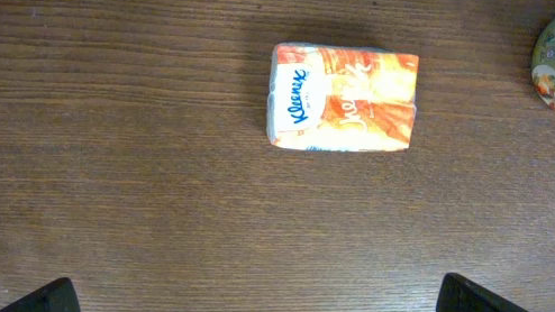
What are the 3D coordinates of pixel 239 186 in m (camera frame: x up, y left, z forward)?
(-0.018, 0.022, 0.214)

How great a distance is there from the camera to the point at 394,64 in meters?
0.190

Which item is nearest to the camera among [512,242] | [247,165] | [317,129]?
[317,129]

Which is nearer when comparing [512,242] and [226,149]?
[226,149]

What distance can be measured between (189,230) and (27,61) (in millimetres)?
131

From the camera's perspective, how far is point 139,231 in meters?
0.209

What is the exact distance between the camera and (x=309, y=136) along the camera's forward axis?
0.192 metres

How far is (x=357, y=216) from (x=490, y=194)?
0.085 metres

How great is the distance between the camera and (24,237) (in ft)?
0.661

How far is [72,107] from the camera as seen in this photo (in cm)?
20.1

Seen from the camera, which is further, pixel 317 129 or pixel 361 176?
pixel 361 176

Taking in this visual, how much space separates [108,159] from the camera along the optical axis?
204 millimetres

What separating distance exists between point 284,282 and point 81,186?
132mm

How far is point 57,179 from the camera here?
0.202 metres

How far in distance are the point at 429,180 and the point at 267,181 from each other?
0.099 metres

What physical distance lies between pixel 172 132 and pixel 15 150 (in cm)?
8.9

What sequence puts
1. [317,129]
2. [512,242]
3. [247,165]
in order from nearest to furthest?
1. [317,129]
2. [247,165]
3. [512,242]

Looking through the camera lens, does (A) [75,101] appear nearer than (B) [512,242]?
Yes

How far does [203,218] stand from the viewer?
21.2 centimetres

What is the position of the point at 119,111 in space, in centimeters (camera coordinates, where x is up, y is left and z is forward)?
(2.5, 9.0, 20.4)

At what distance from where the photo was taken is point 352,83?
190 mm

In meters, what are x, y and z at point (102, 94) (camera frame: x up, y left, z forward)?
(0.035, 0.099, 0.202)

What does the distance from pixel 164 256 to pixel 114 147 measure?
70 mm
